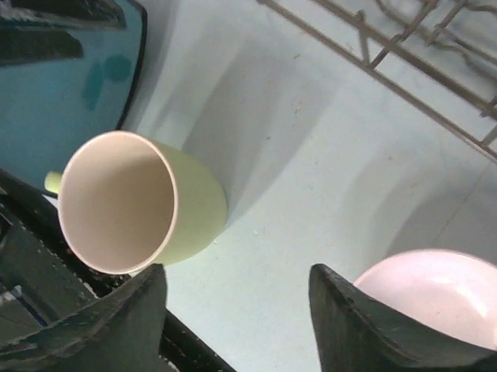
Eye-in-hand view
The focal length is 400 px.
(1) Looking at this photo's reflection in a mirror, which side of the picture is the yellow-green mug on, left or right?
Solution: Right
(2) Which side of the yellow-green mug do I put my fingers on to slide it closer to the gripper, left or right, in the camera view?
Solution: Left
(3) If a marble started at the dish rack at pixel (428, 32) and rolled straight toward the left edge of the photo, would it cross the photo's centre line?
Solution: Yes
